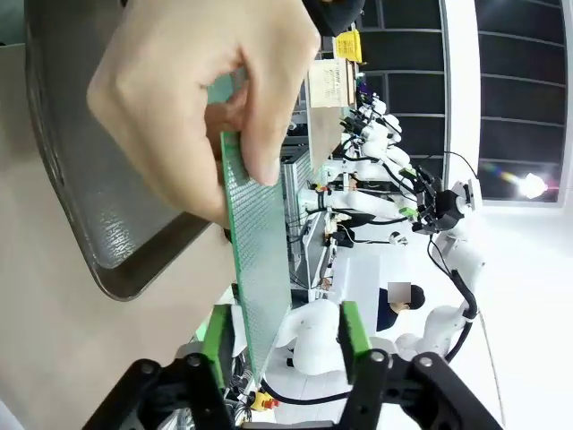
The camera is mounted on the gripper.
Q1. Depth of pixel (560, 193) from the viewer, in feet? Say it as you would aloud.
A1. Fifteen feet.

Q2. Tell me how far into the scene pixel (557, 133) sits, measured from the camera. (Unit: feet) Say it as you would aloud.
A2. Fourteen feet.

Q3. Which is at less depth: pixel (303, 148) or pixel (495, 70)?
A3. Pixel (303, 148).

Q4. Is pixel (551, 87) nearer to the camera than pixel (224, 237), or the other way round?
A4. Pixel (224, 237).

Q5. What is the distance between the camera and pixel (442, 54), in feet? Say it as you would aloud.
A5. Fifteen feet.

